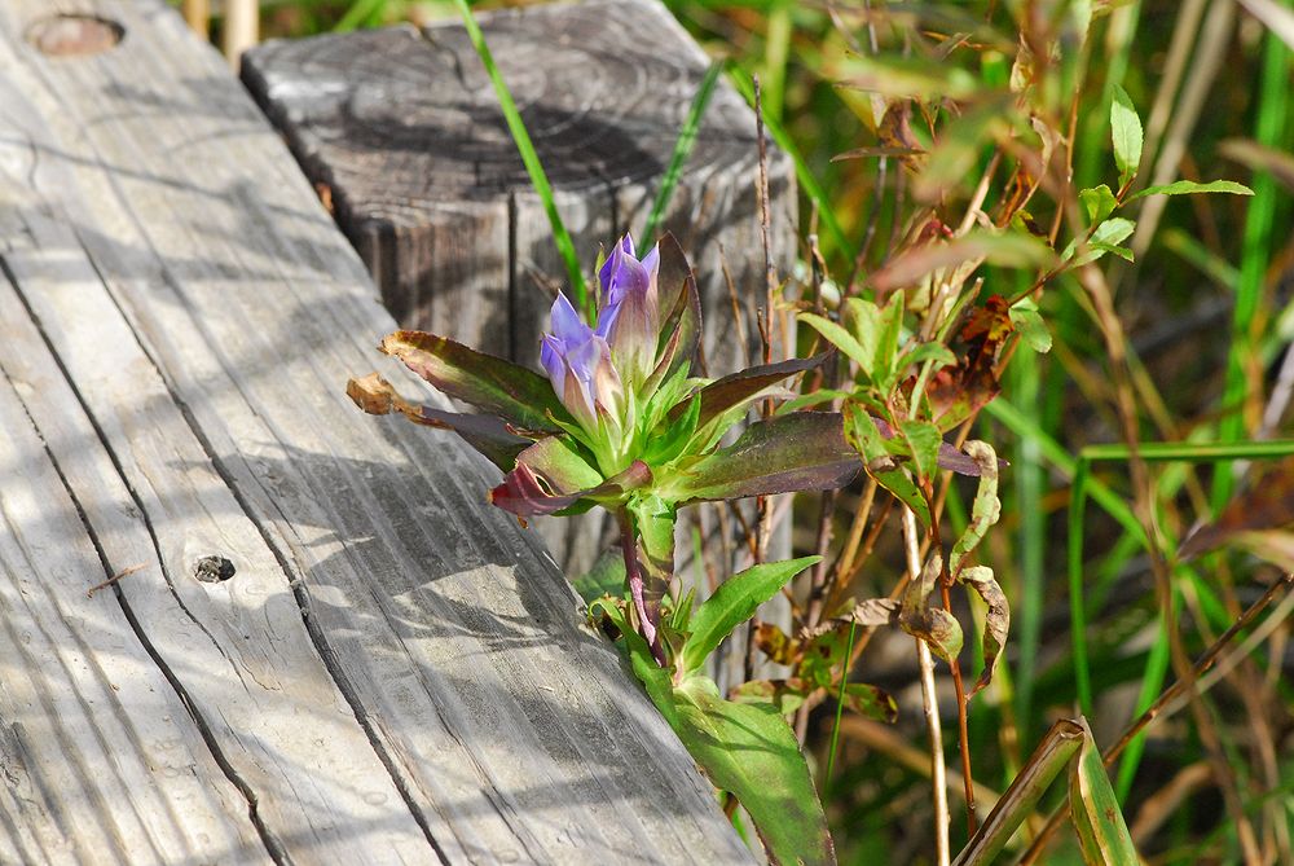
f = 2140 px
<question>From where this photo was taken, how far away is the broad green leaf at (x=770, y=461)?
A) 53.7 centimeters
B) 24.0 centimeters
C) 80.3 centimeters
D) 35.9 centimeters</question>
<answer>A</answer>
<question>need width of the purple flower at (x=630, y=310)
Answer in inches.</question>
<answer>0.6 inches</answer>
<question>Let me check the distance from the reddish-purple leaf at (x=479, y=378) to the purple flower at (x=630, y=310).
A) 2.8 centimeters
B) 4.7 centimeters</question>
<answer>B</answer>
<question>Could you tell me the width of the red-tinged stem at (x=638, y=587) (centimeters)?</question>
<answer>0.3 centimeters</answer>
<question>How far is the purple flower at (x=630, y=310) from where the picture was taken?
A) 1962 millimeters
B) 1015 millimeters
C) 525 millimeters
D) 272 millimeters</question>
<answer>C</answer>
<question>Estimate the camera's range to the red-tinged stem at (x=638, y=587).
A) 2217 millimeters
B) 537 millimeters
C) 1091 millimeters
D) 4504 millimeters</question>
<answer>B</answer>
